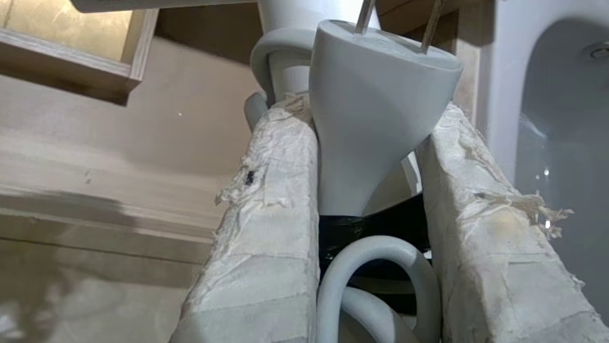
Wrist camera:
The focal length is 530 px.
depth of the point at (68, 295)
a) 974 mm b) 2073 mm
a)
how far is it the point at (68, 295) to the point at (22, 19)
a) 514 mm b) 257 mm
a)
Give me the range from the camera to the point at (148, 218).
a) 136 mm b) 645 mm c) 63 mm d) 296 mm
b)
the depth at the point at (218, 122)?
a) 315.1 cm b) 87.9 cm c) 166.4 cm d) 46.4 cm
b)
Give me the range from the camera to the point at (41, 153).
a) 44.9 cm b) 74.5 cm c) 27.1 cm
b)
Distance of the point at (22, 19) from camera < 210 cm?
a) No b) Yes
b)
